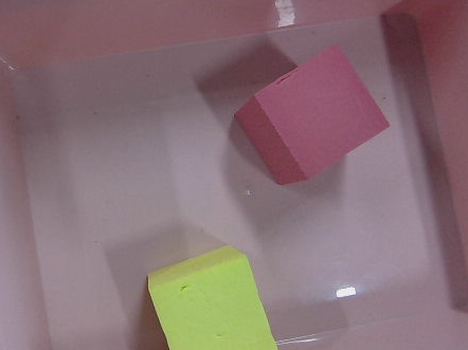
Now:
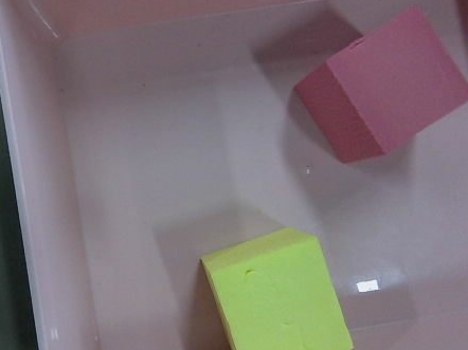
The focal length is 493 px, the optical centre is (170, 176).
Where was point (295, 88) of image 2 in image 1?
[236, 116]
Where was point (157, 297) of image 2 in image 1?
[107, 311]
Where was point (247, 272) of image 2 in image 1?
[183, 288]
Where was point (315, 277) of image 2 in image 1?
[245, 292]
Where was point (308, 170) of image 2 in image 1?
[248, 192]
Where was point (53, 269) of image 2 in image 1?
[1, 288]
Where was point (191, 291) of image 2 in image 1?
[139, 305]
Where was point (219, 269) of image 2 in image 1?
[157, 285]
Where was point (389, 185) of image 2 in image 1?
[322, 205]
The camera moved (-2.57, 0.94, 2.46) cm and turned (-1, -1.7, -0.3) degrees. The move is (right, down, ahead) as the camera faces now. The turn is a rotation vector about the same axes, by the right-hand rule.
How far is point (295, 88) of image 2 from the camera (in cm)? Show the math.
In image 1: (236, 116)
Lens distortion: small
Without the rotation = (236, 116) rotated by (1, 1.7, 0.3) degrees = (251, 107)
Disparity in x = 251 − 295 = -44 px
Pixels from centre = 251 − 170 = 81 px
Depth = (focal length × move right − pixels from centre × move ahead) ÷ disparity = (493 × (-2.57) − 81 × 2.46) ÷ (-44) = (-1267.01 − 199.26) ÷ (-44) = -1466.27 ÷ (-44) = 33.3 cm
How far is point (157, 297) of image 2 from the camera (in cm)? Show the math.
In image 1: (107, 311)
Lens distortion: small
Without the rotation = (107, 311) rotated by (1, 1.7, 0.3) degrees = (121, 301)
Disparity in x = 121 − 157 = -36 px
Pixels from centre = 121 − 170 = -49 px
Depth = (focal length × move right − pixels from centre × move ahead) ÷ disparity = (493 × (-2.57) − (-49) × 2.46) ÷ (-36) = (-1267.01 − (-120.54)) ÷ (-36) = -1146.47 ÷ (-36) = 31.8 cm
